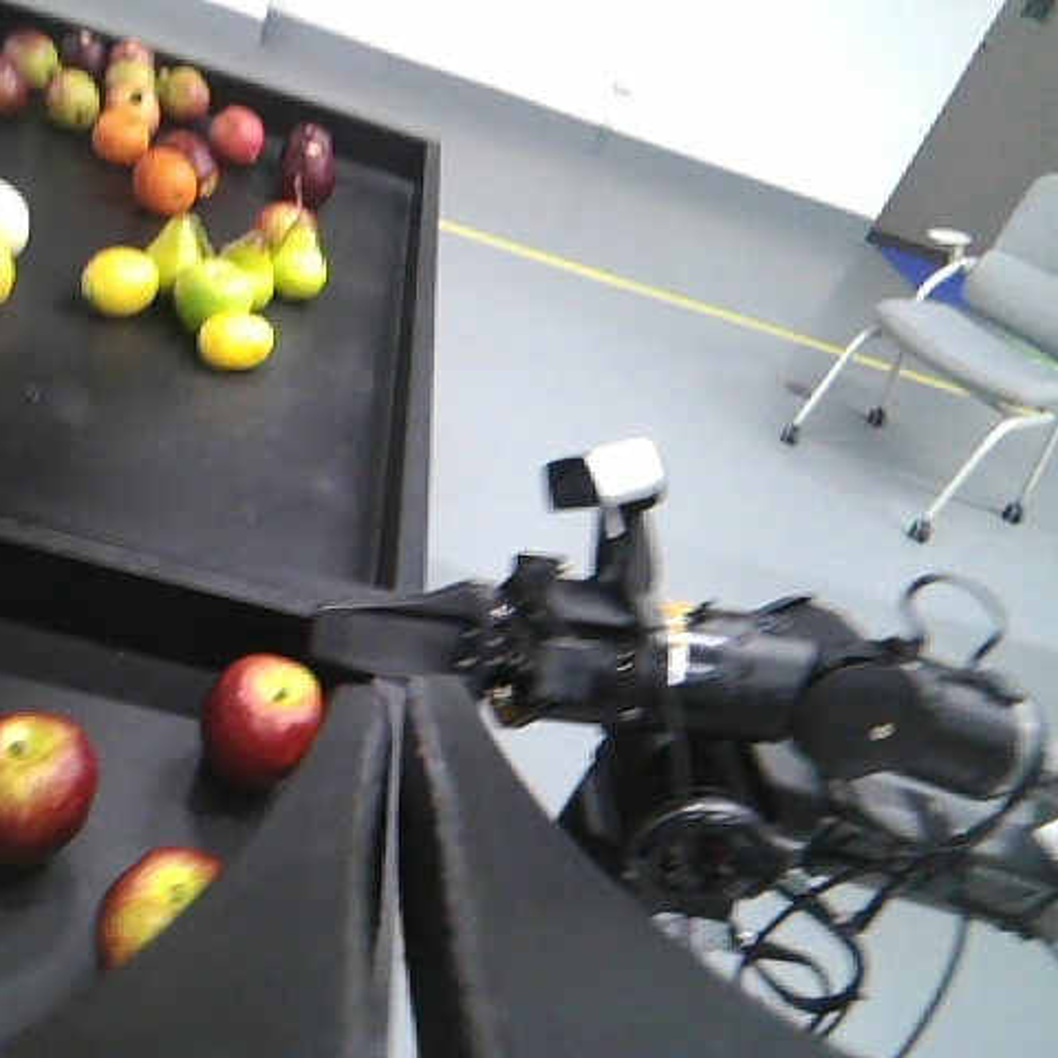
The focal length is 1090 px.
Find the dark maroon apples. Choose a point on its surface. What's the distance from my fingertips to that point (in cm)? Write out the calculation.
Where the fingertips would meet: pixel (401, 757), depth ≈ 12.0 cm
Dark maroon apples: pixel (27, 783), depth ≈ 56.6 cm
Ahead = object depth - fingertip depth = 56.6 - 12.0 = 44.6 cm
Right of the fingertips ≈ -19.2 cm
Down from the fingertips ≈ 12.4 cm
Straight-line distance = sqrt(ahead^2 + right^2 + down^2) = sqrt(44.6^2 + (-19.2)^2 + 12.4^2) = 50.1 cm
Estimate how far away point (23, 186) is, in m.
1.282
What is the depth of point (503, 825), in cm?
8.6
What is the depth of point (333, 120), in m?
1.665
